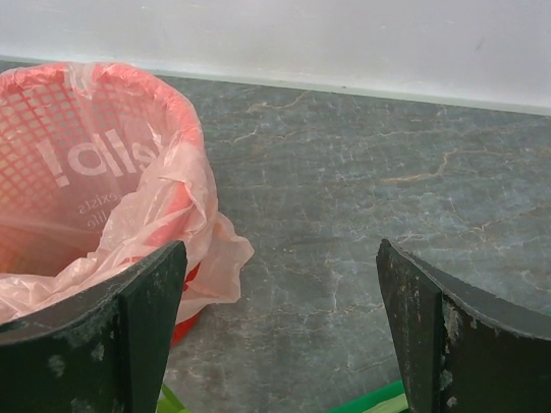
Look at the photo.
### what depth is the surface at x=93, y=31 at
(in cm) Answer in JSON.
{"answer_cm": 68.4}

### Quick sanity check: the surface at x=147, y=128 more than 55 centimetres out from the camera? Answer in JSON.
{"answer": false}

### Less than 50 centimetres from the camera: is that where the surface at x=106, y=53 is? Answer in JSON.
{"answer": false}

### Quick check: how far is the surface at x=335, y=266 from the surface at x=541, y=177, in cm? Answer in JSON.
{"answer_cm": 30.4}

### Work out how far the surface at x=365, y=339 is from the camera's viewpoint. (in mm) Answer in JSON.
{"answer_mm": 413}

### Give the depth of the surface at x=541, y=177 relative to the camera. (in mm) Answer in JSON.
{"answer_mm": 511}

